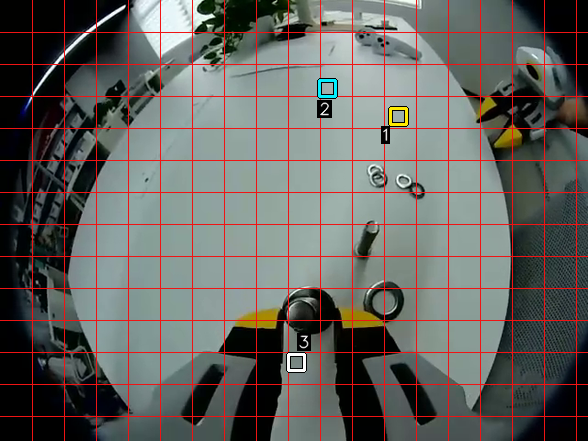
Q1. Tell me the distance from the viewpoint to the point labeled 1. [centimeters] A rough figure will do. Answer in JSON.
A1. {"answer_cm": 22}

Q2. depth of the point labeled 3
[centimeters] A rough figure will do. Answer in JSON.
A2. {"answer_cm": 14}

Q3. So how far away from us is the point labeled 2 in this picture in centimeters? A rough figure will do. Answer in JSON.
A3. {"answer_cm": 27}

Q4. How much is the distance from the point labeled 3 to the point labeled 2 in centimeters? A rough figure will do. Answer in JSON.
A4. {"answer_cm": 38}

